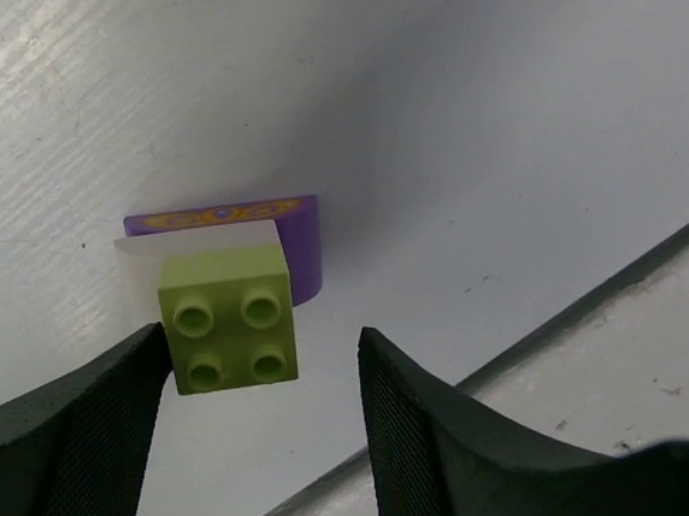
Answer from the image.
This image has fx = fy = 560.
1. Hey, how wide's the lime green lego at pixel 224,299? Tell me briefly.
Approximately 3.1 centimetres.
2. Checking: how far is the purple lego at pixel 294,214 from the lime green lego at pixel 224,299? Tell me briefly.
Around 4.6 centimetres, point to point.
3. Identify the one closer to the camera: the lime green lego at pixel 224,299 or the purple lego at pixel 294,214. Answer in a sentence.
The lime green lego is closer.
